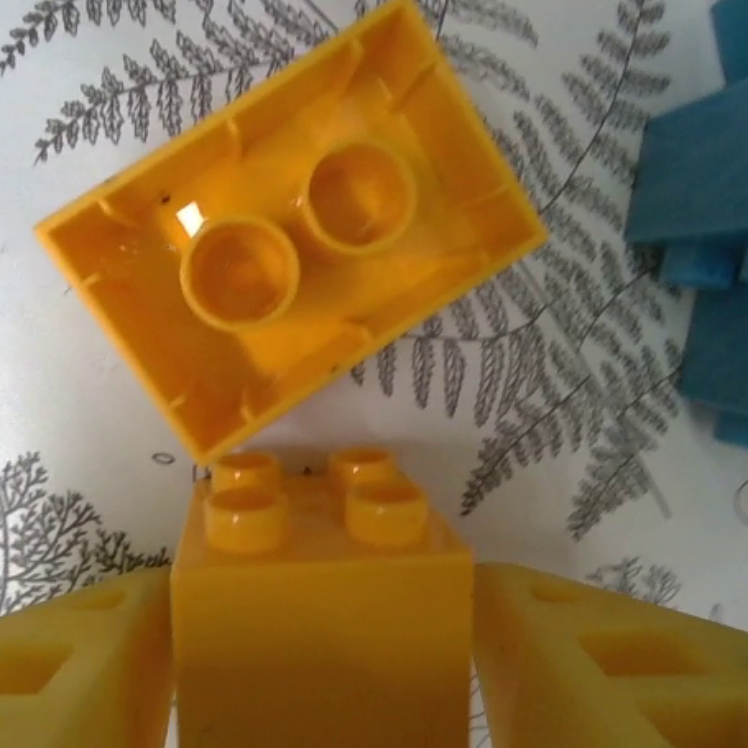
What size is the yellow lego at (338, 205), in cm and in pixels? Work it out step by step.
True span ≈ 4.8 cm
Edges: (118, 346), (477, 117)
Apparent span = √((477 − 118)² + (346 − 117)²) = 426 px
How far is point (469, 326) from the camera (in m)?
0.10
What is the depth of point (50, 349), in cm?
9.0
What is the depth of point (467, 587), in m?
0.07
